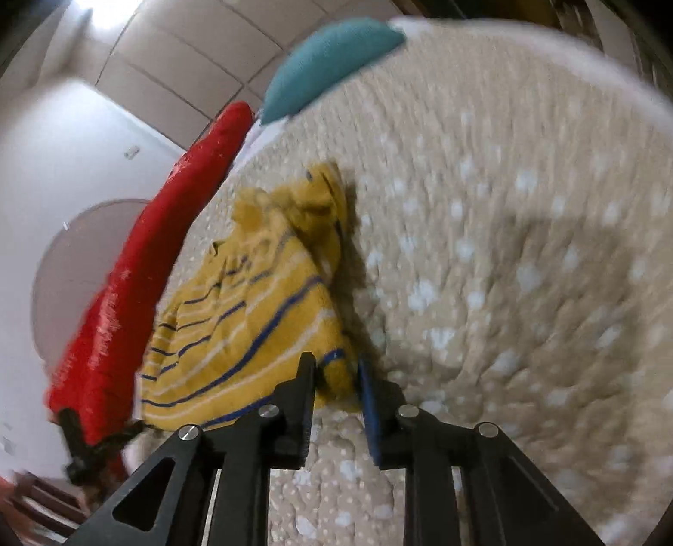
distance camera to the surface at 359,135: 27.8 centimeters.
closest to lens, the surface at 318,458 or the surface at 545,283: The surface at 545,283.
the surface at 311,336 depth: 12.7 centimeters.
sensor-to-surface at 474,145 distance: 15.7 centimeters.
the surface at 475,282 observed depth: 11.8 centimeters.
